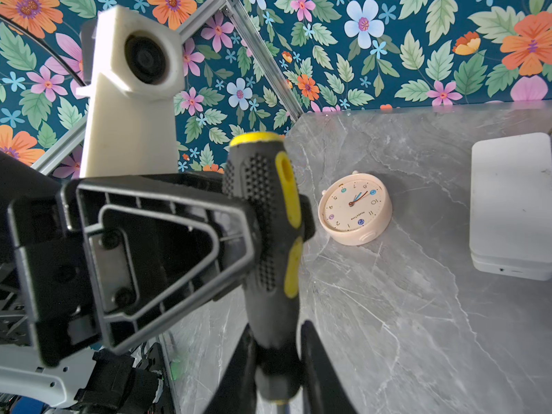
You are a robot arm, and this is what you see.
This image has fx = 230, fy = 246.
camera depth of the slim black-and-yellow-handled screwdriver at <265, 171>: 0.068 m.
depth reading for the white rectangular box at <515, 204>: 0.245 m.
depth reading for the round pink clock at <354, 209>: 0.405 m.
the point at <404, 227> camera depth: 0.369 m.
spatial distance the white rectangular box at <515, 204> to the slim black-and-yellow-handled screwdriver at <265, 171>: 0.314 m.
